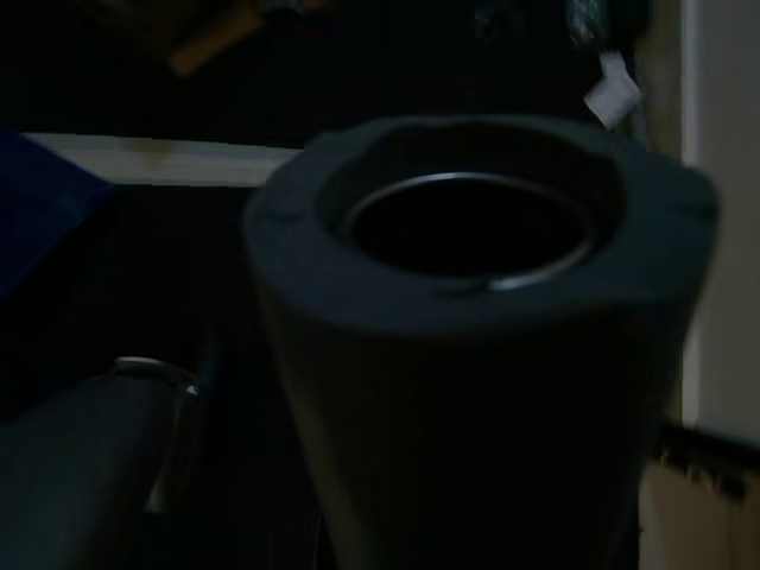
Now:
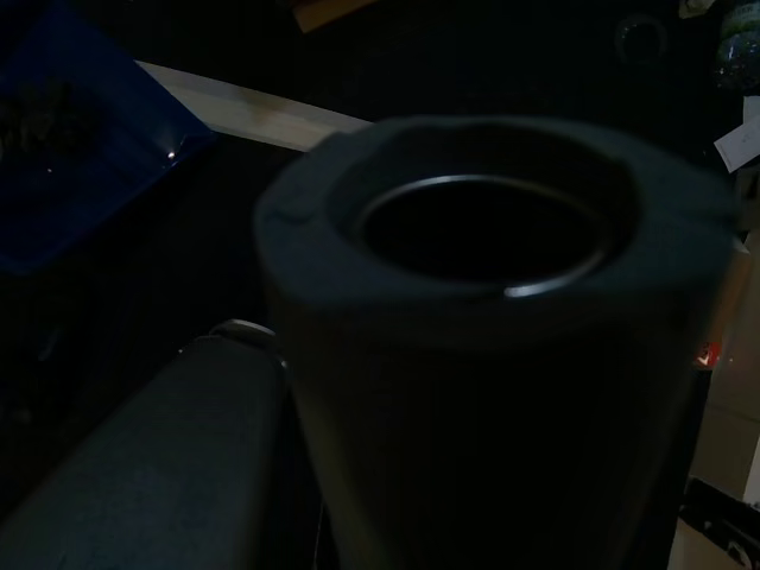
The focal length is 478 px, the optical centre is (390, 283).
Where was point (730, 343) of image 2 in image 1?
hidden
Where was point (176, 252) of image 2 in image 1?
[100, 306]
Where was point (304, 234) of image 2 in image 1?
moved
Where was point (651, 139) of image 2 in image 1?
[527, 108]
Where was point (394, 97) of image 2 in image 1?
[278, 119]
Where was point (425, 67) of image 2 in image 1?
[301, 85]
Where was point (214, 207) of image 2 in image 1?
[128, 255]
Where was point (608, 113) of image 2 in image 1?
[481, 93]
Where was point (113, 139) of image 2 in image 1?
[16, 212]
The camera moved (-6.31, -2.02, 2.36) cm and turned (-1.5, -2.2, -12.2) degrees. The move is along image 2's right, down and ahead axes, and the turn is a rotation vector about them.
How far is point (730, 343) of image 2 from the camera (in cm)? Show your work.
Match in image 1: hidden, so can't triangulate
Estimated depth ~ 56.8 cm
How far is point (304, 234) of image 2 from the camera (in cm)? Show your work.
Match in image 1: it moved, so can't triangulate
Estimated depth ~ 9.5 cm
